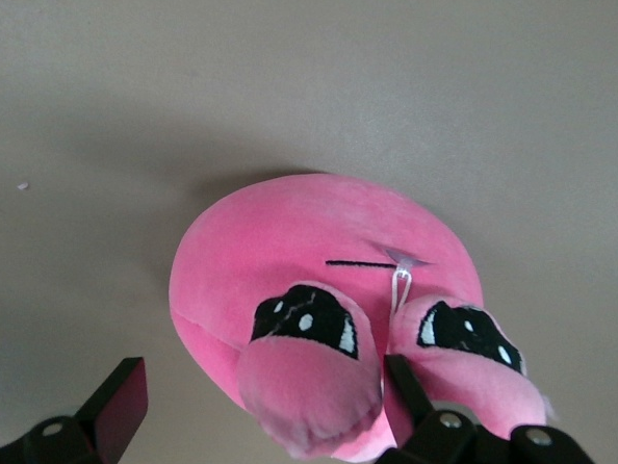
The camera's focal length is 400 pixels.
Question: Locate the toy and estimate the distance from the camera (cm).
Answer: [300, 248], 19 centimeters

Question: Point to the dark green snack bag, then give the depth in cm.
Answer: No dark green snack bag in view, so I can't say.

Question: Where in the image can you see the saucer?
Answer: The camera can't see the saucer from here.

